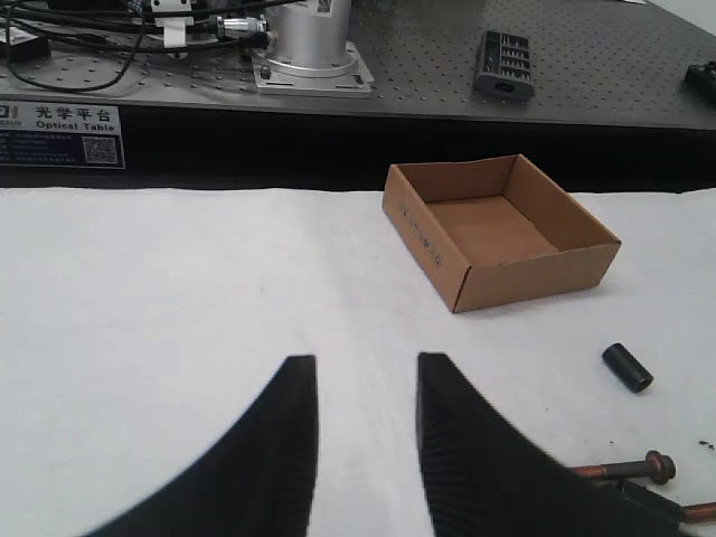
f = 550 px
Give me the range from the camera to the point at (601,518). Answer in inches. About 2.4 in.
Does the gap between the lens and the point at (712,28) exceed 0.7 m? Yes.
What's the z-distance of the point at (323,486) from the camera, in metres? About 0.360 m.
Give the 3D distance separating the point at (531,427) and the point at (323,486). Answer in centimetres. About 16.4 cm.
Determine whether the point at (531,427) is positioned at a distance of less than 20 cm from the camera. No.
